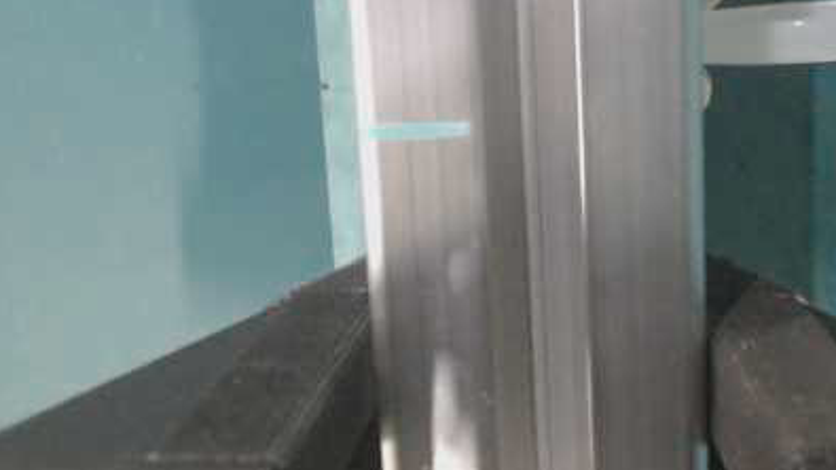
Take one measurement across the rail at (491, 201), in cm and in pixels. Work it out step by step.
Real size ≈ 2.8 cm
Edges: (364, 207), (698, 192)
Size in the image = sqrt((698 - 364)^2 + (207 - 192)^2) = 334 px
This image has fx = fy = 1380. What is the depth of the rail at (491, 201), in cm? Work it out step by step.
Depth = focal length * real size / size in the image = 1380 * 2.8 / 334 = 11.6 cm
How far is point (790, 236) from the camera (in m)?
0.177
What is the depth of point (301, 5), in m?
0.166
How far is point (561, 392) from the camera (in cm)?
11.8
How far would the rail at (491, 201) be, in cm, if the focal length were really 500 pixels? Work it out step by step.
Depth = focal length * real size / size in the image = 500 * 2.8 / 334 = 4.2 cm
